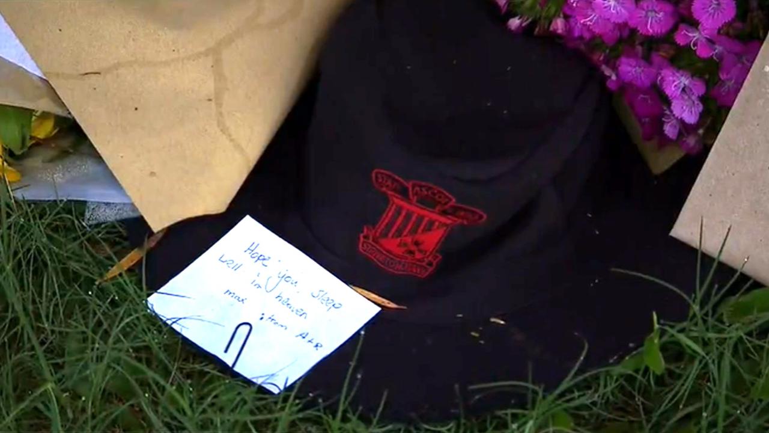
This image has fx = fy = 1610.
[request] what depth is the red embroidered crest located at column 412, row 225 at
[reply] Around 33.8 in.
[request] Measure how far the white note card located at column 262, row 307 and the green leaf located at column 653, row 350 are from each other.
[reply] Around 8.3 in.
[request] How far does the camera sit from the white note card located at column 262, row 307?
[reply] Around 34.6 in.
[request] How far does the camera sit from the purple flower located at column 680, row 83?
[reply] Around 33.8 in.
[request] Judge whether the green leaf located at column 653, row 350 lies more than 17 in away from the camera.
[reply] Yes.
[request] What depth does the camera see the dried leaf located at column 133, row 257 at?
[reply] Around 35.5 in.
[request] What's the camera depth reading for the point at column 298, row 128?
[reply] Around 36.7 in.
